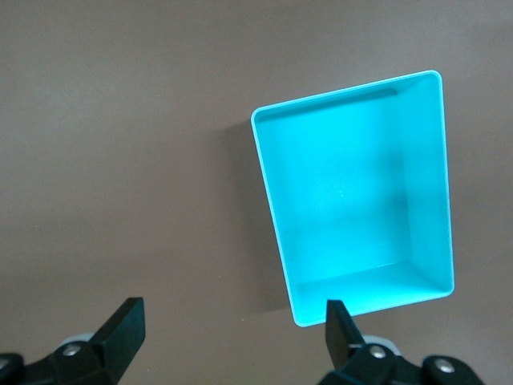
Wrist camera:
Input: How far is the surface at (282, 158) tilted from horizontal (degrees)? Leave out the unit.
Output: 0
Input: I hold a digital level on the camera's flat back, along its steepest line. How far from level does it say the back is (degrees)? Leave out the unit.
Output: 14
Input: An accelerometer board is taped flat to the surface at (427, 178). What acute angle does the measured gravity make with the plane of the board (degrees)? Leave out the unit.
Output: 5
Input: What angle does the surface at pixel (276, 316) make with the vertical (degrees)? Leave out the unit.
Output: 90
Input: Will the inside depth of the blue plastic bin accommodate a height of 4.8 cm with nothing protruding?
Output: Yes.
